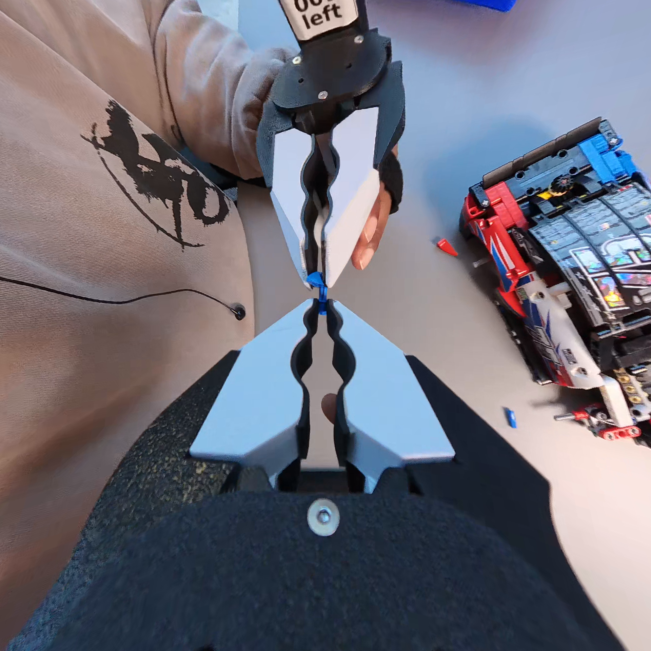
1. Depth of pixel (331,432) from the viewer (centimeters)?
about 30 cm
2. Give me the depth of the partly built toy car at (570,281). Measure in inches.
about 8 in
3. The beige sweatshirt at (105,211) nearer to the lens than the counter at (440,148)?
yes
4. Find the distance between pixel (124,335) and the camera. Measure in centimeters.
about 20 cm
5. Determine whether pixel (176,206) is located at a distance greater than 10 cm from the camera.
yes
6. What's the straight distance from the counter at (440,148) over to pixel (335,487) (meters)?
about 0.37 m
